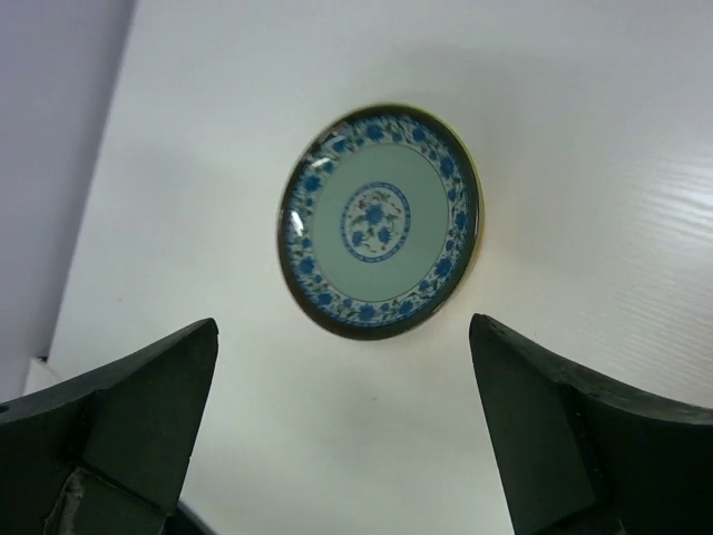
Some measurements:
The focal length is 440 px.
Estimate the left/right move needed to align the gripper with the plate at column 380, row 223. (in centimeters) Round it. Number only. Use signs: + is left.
-2
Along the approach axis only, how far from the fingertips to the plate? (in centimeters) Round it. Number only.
13
